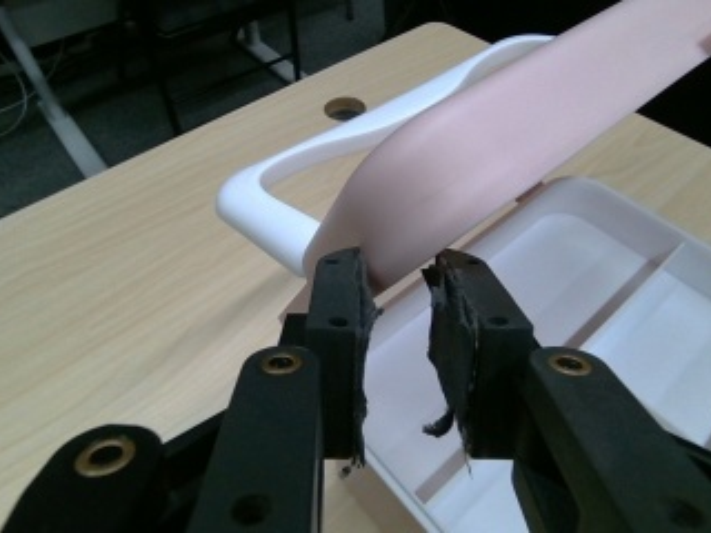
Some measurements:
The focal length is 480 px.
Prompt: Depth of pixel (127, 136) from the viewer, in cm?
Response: 156.0 centimeters

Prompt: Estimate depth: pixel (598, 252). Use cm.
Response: 29.1 centimeters

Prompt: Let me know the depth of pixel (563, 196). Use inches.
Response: 11.9 inches

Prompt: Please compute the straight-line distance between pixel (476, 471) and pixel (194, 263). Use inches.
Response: 11.9 inches

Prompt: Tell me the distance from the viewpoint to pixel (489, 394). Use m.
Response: 0.078 meters

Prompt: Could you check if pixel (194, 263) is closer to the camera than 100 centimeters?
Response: yes

